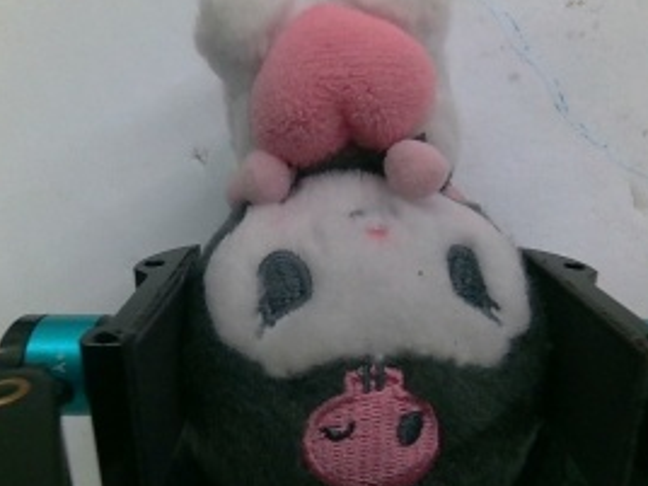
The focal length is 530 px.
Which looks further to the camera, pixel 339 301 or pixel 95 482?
pixel 95 482

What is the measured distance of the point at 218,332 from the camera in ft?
0.224

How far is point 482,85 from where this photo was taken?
0.452 ft

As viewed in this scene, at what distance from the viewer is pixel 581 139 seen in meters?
0.132

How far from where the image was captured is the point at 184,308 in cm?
7.8

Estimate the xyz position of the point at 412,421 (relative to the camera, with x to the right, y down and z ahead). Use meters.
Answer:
(0.012, 0.025, 0.072)

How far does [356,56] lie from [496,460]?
2.51 inches

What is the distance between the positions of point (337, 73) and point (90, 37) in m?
0.108

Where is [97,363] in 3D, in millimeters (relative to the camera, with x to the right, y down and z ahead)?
(-28, 15, 64)

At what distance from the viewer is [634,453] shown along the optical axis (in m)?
0.067

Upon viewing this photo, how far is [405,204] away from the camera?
0.083 meters

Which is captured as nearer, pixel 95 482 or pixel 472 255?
pixel 472 255

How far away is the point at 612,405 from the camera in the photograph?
6.9cm

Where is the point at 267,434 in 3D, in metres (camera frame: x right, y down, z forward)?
(-0.008, 0.027, 0.073)

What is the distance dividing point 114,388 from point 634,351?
0.065 metres

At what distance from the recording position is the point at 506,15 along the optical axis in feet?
0.465

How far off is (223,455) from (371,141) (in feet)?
0.168

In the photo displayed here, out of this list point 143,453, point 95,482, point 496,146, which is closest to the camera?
point 143,453

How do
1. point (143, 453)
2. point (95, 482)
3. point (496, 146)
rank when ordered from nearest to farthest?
1. point (143, 453)
2. point (95, 482)
3. point (496, 146)

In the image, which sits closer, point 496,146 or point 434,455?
point 434,455

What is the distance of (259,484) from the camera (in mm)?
74

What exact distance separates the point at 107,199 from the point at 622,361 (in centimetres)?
12.5

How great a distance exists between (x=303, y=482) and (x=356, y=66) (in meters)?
0.062
